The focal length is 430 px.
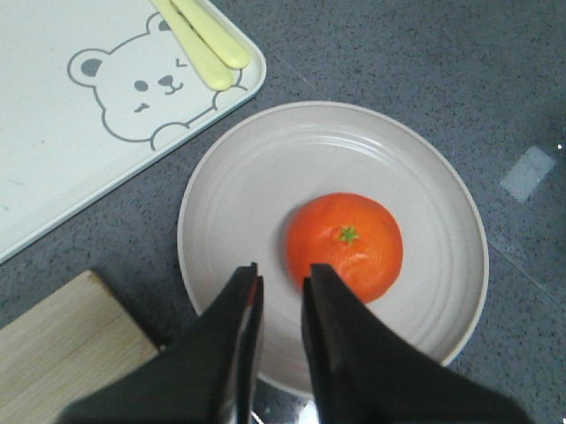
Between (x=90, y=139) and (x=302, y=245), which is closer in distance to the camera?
(x=302, y=245)

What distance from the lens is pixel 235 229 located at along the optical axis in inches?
11.28

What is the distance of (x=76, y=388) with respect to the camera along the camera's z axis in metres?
0.23

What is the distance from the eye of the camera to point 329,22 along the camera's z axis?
37.5cm

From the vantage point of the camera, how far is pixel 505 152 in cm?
34.5

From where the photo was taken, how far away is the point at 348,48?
1.201 feet

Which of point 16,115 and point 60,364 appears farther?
point 16,115

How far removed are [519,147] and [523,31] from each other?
131 millimetres

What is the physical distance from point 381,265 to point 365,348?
0.17 m

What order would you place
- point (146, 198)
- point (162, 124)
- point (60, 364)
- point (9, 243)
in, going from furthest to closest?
point (162, 124)
point (146, 198)
point (9, 243)
point (60, 364)

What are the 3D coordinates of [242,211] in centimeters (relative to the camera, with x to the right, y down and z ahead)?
(-2.8, 1.3, 29.1)

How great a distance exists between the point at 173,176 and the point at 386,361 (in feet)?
0.81

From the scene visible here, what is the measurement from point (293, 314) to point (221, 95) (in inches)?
6.60

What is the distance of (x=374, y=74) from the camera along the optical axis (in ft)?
1.18

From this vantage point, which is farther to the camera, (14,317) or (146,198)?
(146,198)

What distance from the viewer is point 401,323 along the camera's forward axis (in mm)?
277

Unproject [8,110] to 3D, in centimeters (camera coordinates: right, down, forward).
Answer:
(-18.8, -5.6, 29.9)

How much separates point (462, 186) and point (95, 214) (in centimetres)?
24.4

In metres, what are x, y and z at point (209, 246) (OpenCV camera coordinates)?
(-0.048, 0.034, 0.278)

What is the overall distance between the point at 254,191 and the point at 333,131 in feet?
0.24

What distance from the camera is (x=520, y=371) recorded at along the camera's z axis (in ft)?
0.91

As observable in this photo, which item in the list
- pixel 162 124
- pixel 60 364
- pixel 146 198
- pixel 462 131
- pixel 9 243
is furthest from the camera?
pixel 462 131

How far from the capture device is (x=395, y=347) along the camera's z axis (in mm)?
76
